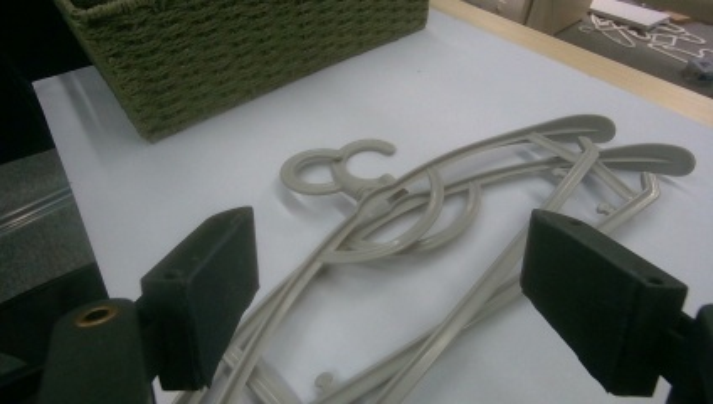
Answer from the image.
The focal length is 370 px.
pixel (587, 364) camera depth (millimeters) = 76
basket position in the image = (253, 51)
